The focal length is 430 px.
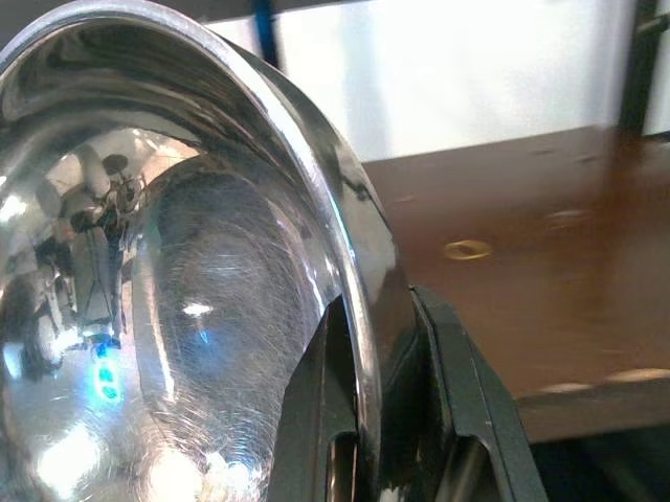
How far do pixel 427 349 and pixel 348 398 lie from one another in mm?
18

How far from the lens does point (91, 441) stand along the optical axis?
0.154 m

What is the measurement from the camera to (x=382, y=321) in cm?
6.8

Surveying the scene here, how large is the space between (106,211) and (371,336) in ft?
0.402

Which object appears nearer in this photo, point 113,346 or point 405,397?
point 405,397

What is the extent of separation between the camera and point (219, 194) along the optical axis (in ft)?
0.424

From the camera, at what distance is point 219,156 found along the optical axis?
0.409ft

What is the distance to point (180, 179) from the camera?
13.6 cm

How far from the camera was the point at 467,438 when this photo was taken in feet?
0.206

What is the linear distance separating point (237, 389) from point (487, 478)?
9.2 centimetres

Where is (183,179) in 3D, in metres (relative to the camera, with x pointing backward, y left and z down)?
(-0.135, 0.048, -0.021)

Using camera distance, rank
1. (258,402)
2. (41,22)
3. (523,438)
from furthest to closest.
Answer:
1. (258,402)
2. (41,22)
3. (523,438)

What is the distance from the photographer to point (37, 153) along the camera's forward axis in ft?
0.452

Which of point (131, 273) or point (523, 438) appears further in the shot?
point (131, 273)

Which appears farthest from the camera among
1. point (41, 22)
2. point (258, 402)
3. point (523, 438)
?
point (258, 402)

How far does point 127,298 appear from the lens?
15.2cm

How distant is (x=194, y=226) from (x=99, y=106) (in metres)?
0.045

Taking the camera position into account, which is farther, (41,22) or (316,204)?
(41,22)

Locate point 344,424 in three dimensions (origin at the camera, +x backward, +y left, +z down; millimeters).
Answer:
(-65, -1, 27)

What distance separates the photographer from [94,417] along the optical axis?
0.155 metres

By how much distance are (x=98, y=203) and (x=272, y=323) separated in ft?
0.255

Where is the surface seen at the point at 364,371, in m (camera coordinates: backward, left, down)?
(-0.066, -0.005, 0.020)

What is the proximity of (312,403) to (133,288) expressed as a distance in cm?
10.8
